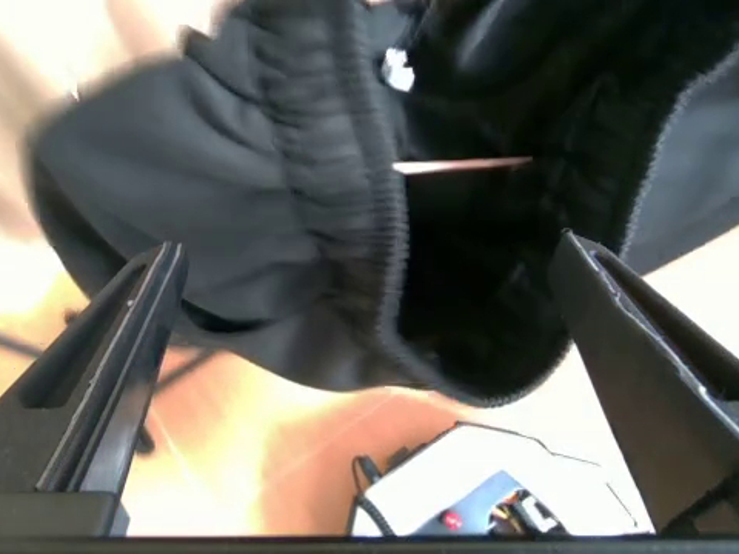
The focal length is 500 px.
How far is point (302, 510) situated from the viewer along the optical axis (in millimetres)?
1102

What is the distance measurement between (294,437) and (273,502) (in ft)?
0.48

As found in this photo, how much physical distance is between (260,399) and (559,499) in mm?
671

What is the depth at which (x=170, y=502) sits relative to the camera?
42.76 inches

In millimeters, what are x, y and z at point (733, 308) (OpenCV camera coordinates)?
(926, 81, 1334)

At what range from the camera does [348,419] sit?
1181mm

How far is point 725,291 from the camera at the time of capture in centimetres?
134.9

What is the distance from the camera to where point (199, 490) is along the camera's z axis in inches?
43.33

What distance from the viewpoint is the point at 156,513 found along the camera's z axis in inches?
42.40

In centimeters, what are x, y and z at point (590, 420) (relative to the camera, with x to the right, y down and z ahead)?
(52.1, 34.2, 121.7)

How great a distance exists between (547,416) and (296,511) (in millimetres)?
625

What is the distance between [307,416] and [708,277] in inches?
43.24

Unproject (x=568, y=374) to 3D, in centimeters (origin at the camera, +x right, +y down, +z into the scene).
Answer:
(47.8, 23.7, 123.9)

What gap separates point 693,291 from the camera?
1343 millimetres

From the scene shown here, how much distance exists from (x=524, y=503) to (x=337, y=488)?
1.328 ft

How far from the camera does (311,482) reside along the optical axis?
112.4cm

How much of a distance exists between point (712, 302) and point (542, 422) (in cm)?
56.0

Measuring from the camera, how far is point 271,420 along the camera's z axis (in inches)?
46.10
